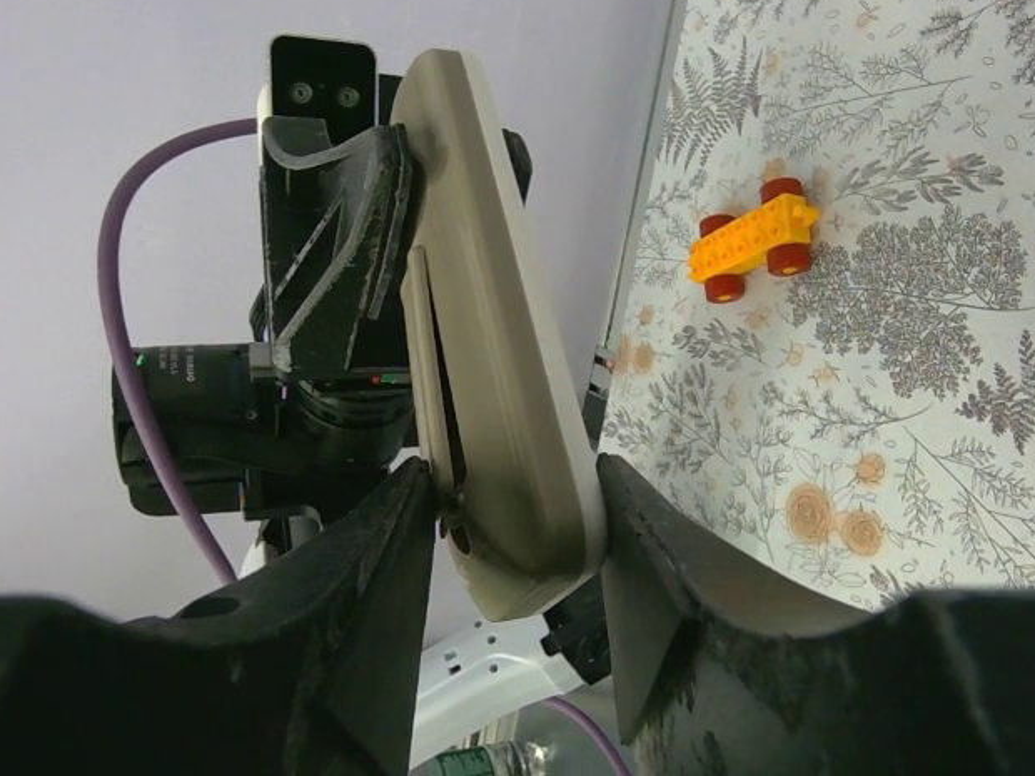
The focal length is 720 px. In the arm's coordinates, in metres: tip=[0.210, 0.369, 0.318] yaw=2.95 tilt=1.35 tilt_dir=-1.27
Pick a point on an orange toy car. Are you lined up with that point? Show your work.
Orange toy car: pixel (762, 241)
Spot straight below the gripper: (517, 472)
Offset right in the picture ~ -0.211 m (measured parallel to the ground, though from here the point appears right of the landing spot)
Offset up in the picture ~ 0.164 m
Picture right, in the arm's axes = (cos(yaw), sin(yaw)) = (cos(2.95), sin(2.95)) = (-0.982, 0.190)
Picture up, in the arm's axes = (-sin(yaw), cos(yaw)) = (-0.190, -0.982)
Move = offset right * picture right + offset up * picture up = -0.211 * (-0.982, 0.190) + 0.164 * (-0.190, -0.982) = (0.176, -0.201) m
New position = tip + move = (0.210, 0.369) + (0.176, -0.201) = (0.386, 0.168) m
Length of the move = sqrt(0.176**2 + (-0.201)**2) = 0.267 m
Lined up (within 0.02 m)? 0.267 >= 0.02, so no
